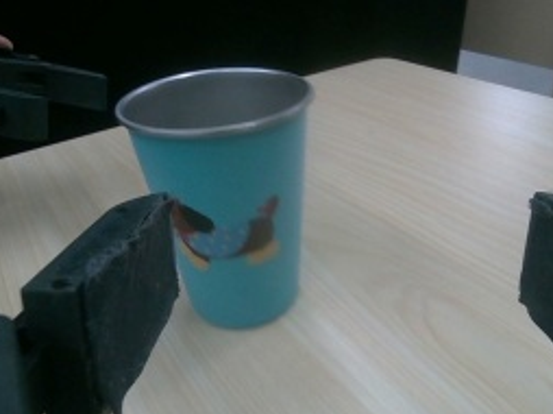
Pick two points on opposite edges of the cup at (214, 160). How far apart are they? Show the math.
True size ≈ 12.8 cm
Edge pixels: (214, 68), (214, 323)
Apparent size = 323 − 68 = 255 px
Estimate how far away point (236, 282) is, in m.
0.218
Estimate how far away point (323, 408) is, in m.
0.198
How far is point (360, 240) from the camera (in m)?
0.299
